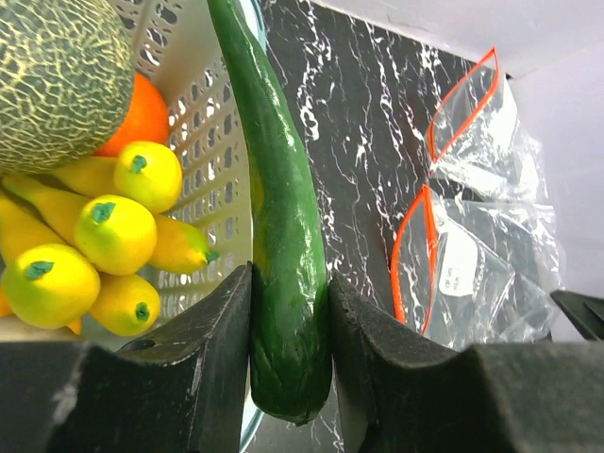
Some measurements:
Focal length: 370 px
Please tell me whether the point at x=272, y=434 or the point at x=391, y=103 is farther from the camera. Reply in plain English.
Out of the point at x=272, y=434 and the point at x=391, y=103, the one further from the camera is the point at x=391, y=103.

The point at x=355, y=339 — depth? No need to be exact. Reply in plain English.
The point at x=355, y=339 sits 86 millimetres from the camera.

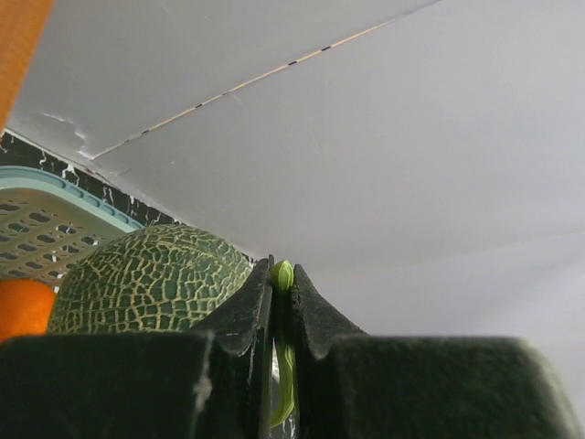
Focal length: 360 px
Please tell me whether the point at x=246, y=209 or the point at x=165, y=159 is farther from the camera. Reply in plain English.
Out of the point at x=246, y=209 and the point at x=165, y=159, the one further from the camera is the point at x=246, y=209.

The point at x=364, y=285 — depth? No need to be exact. Reply in plain English.
The point at x=364, y=285 sits 1050 millimetres from the camera.

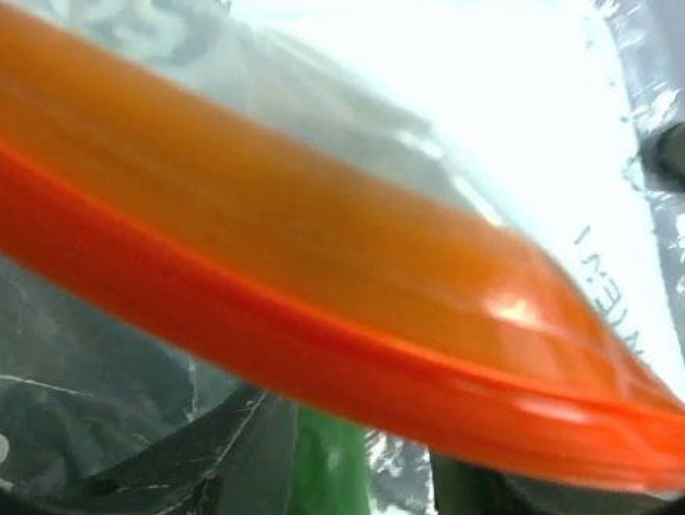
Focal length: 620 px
Please tell me whether the point at x=228, y=492 or the point at x=62, y=409 is farther from the camera. Reply in plain English.
Out of the point at x=228, y=492 and the point at x=62, y=409, the one further from the camera is the point at x=62, y=409.

The point at x=21, y=329 — depth? No need to be exact. Reply in plain English.
The point at x=21, y=329 sits 135 millimetres from the camera.

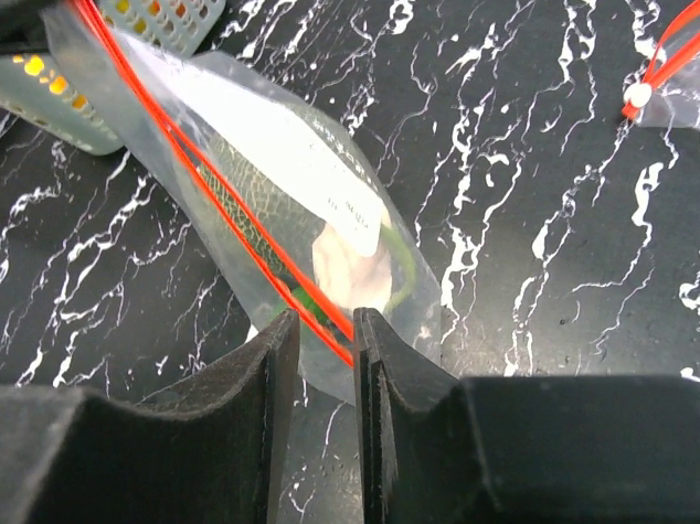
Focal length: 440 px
Please tell me whether the point at x=224, y=423 or the point at x=412, y=159 is farther from the camera. Reply in plain English.
Out of the point at x=224, y=423 and the point at x=412, y=159, the one further from the camera is the point at x=412, y=159.

The point at x=36, y=39 — depth? No need to be exact. Reply in plain English.
The point at x=36, y=39 sits 152 millimetres from the camera.

